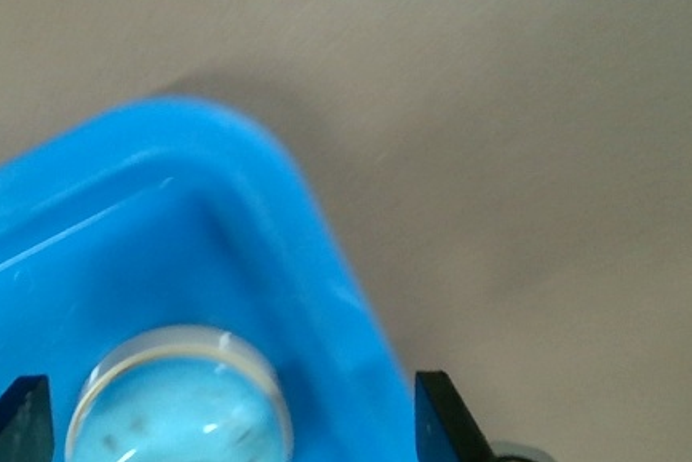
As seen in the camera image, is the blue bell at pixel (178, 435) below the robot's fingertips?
yes
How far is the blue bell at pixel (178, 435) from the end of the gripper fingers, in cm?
1.9
